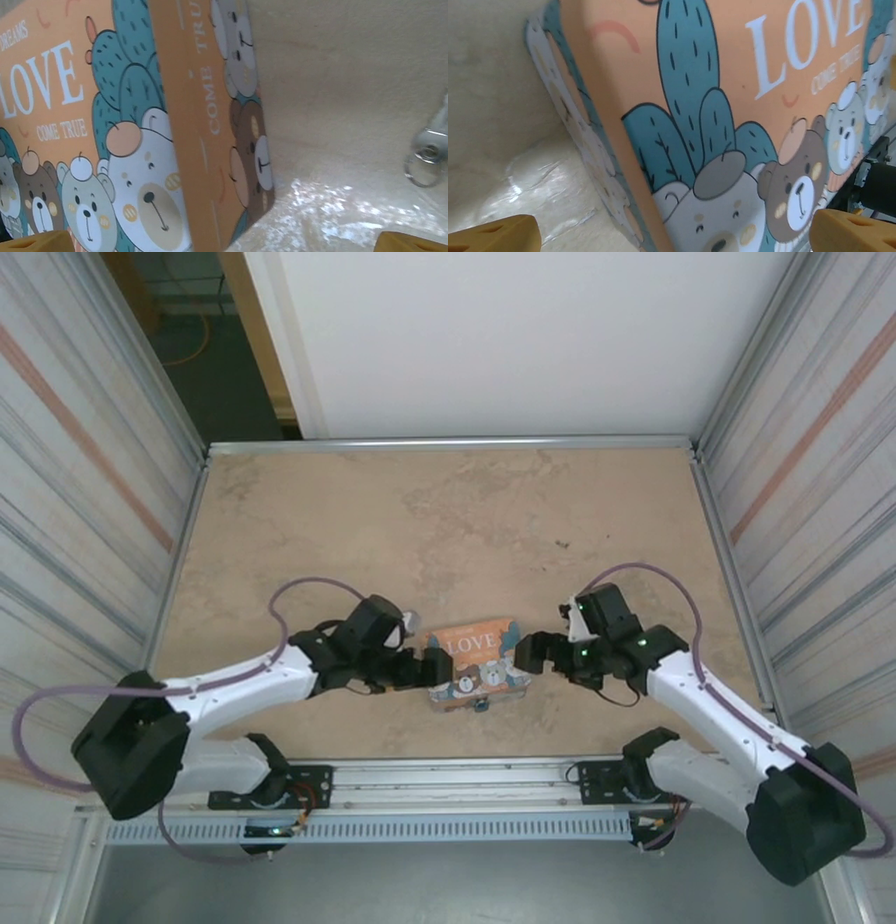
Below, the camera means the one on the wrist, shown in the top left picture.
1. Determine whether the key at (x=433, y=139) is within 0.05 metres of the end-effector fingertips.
No
